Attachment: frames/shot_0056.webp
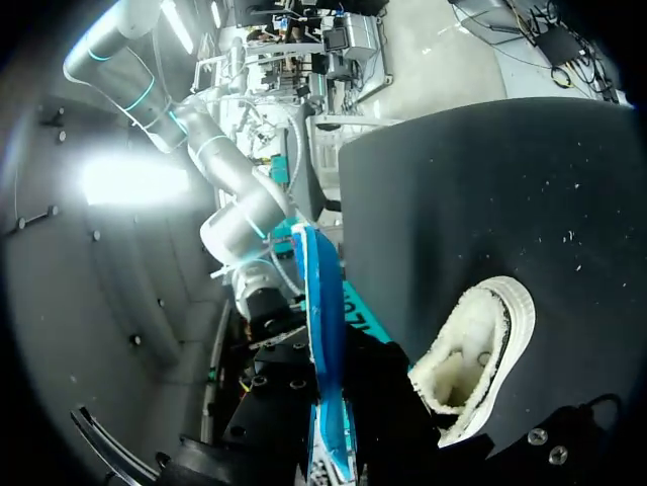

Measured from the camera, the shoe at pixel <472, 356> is 180 mm away.
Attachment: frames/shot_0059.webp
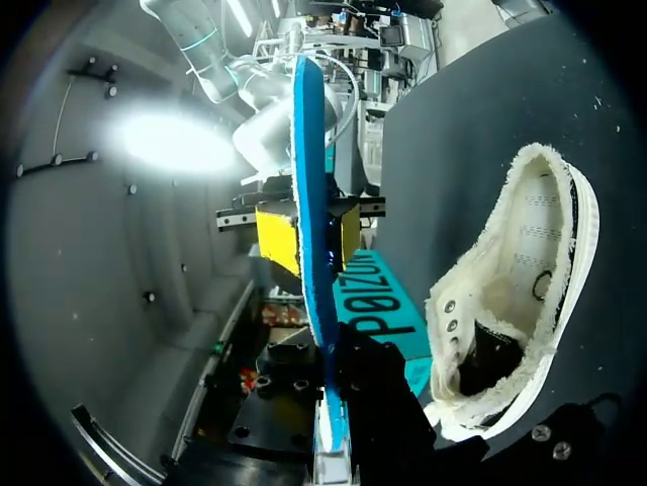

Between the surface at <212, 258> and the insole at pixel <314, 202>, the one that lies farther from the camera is the surface at <212, 258>.
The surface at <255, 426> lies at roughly 47 mm from the camera.
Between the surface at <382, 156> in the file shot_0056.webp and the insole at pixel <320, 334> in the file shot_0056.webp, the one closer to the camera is the insole at pixel <320, 334> in the file shot_0056.webp.
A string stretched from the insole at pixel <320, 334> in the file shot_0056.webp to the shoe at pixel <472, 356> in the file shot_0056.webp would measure 212 mm.
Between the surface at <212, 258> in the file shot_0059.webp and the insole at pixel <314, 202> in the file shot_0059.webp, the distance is 4544 mm.
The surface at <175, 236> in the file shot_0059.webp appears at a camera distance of 2681 mm.
